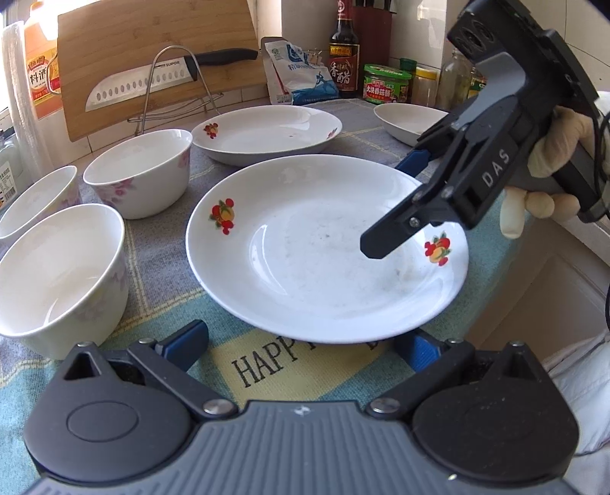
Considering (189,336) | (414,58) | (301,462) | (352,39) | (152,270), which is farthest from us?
(414,58)

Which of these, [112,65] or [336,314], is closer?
[336,314]

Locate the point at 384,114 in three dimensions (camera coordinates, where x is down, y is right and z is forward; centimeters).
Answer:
(-21.8, 12.7, 38.7)

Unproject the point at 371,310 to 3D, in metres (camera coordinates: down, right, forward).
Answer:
(0.031, 0.039, 0.155)

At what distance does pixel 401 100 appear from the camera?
1.657 ft

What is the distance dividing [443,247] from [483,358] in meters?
0.104

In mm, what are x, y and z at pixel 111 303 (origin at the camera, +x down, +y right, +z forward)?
(26, -102, 126)

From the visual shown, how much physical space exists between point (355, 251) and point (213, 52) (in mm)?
411

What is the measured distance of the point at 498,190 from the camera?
9.8 centimetres

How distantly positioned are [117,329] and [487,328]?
30.69 inches

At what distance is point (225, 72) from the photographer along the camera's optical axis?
39.8cm

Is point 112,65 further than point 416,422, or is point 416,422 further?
point 112,65

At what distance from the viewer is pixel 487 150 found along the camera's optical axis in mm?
95

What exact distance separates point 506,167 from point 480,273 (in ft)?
0.360

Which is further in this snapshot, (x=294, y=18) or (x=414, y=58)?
(x=414, y=58)

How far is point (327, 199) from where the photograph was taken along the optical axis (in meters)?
0.234

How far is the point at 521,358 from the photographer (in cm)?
6.9

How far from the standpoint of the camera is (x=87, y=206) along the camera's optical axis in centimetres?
15.2

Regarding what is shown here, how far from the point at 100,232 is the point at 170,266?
57 millimetres

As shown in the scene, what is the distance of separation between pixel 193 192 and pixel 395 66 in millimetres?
620

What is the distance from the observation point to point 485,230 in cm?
21.9

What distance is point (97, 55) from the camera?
0.879ft

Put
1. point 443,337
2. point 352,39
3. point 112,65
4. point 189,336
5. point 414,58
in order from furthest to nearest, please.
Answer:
point 414,58 → point 352,39 → point 112,65 → point 443,337 → point 189,336
